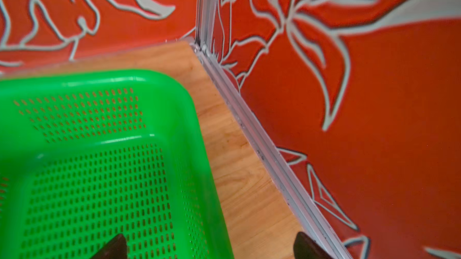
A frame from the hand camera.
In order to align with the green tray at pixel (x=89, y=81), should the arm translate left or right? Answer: left
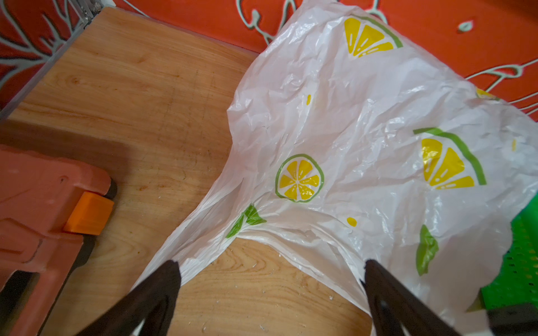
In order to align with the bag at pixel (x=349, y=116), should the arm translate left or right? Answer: right
